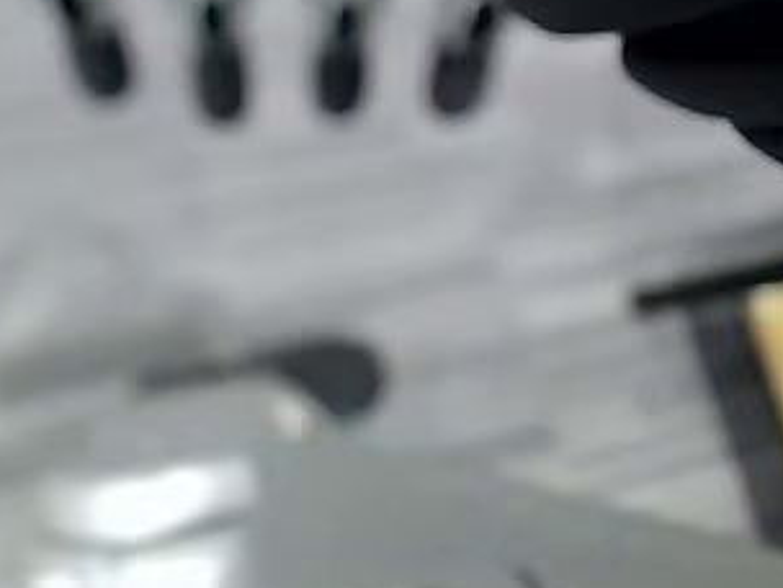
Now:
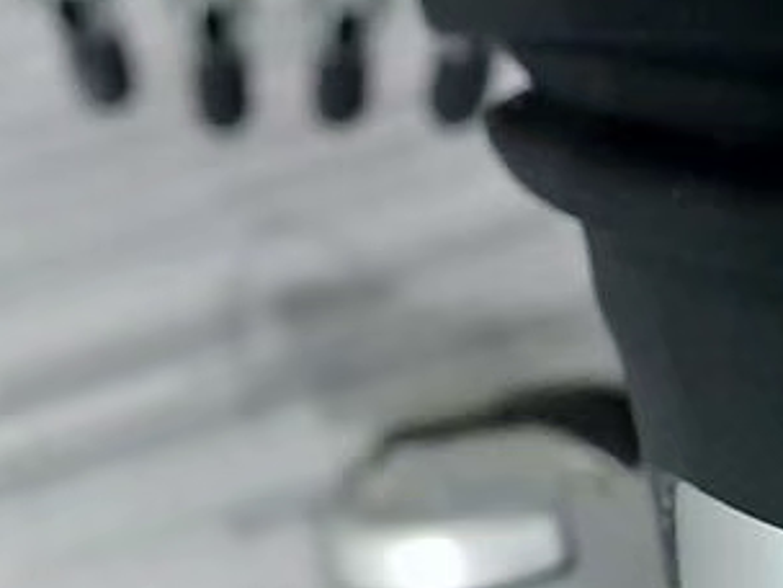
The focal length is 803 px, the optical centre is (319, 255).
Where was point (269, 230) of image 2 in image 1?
[233, 254]
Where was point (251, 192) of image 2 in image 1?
[218, 214]
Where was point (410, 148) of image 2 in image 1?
[372, 191]
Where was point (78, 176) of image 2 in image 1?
[43, 177]
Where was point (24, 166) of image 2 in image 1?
out of view
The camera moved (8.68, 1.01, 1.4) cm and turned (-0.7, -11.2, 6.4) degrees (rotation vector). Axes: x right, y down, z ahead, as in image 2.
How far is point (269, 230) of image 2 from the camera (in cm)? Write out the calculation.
In image 1: (233, 254)
Lens distortion: small
With the camera's turn undone = (233, 254) rotated by (0.7, 11.2, -6.4) degrees = (390, 245)
Disparity in x = 390 - 269 = 121 px
Pixels from centre = 390 - 319 = 71 px
Depth = (focal length * move right - pixels from centre * move ahead) / disparity = (803 * 8.68 - 71 * 1.4) / 121 = (6970.04 - 99.4) / 121 = 6870.64 / 121 = 56.8 cm
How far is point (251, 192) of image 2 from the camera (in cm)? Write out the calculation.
In image 1: (218, 214)
Lens distortion: small
With the camera's turn undone = (218, 214) rotated by (0.7, 11.2, -6.4) degrees = (371, 207)
Disparity in x = 371 - 251 = 120 px
Pixels from centre = 371 - 319 = 52 px
Depth = (focal length * move right - pixels from centre * move ahead) / disparity = (803 * 8.68 - 52 * 1.4) / 120 = (6970.04 - 72.8) / 120 = 6897.24 / 120 = 57.5 cm
